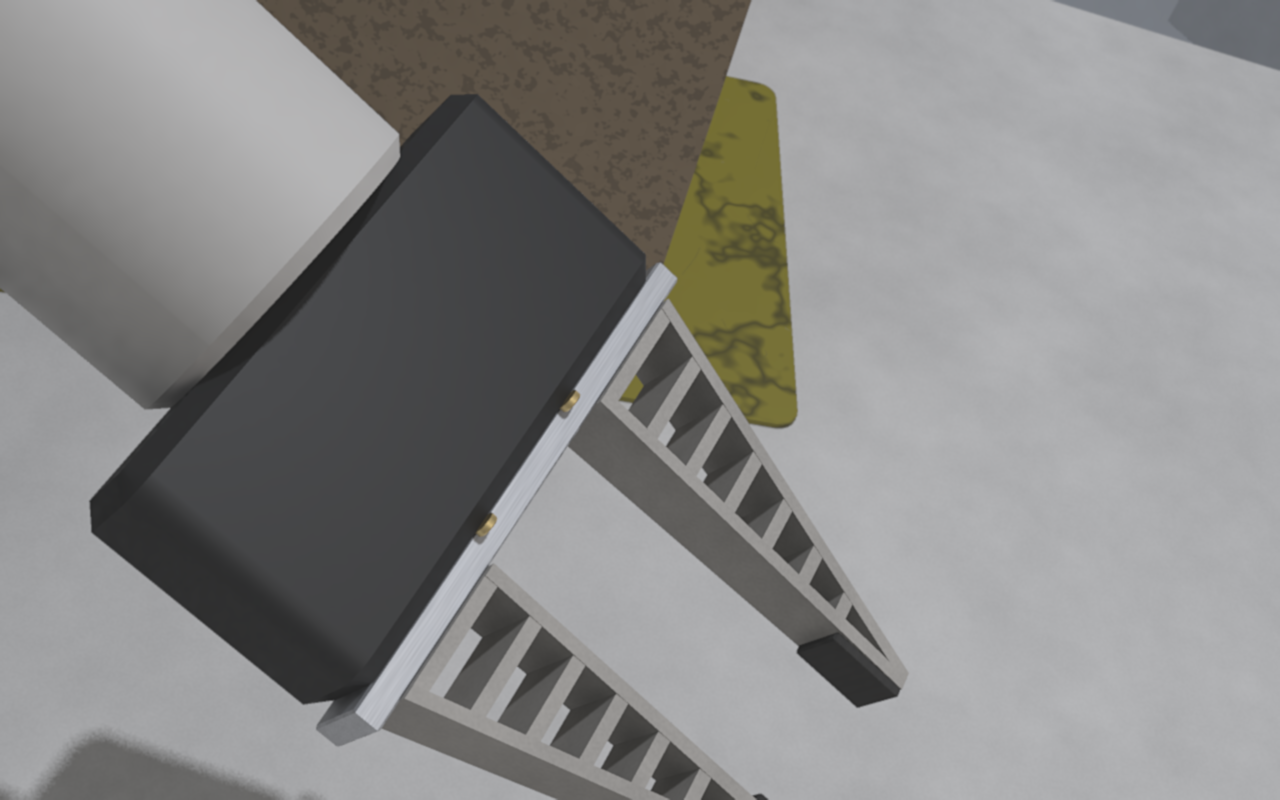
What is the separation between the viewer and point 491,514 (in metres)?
0.314

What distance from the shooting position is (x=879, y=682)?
0.361 meters

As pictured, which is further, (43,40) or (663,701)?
(663,701)

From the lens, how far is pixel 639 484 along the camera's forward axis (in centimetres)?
35.3

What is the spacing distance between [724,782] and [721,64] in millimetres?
250

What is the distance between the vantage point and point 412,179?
327mm

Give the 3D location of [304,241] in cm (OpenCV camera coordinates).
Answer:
(-5.7, -2.7, 28.6)

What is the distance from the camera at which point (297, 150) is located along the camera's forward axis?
28.8cm

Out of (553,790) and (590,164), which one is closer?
(553,790)

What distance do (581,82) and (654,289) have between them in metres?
0.176

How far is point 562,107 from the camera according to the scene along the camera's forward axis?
20.66 inches

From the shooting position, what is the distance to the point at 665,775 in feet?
1.099

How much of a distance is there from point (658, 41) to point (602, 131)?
38mm

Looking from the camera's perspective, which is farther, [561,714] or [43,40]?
[561,714]

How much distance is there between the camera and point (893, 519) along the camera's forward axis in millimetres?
590

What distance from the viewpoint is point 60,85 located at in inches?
10.79

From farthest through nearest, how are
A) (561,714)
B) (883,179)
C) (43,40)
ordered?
(883,179) → (561,714) → (43,40)

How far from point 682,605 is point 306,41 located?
21.2cm

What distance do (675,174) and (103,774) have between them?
0.247 m

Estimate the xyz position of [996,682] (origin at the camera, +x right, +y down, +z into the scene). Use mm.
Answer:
(116, 92, 551)

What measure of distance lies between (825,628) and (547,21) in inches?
8.92

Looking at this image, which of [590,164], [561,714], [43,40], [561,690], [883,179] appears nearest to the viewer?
[43,40]

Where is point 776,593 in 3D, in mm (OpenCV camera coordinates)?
(29, 41, 359)
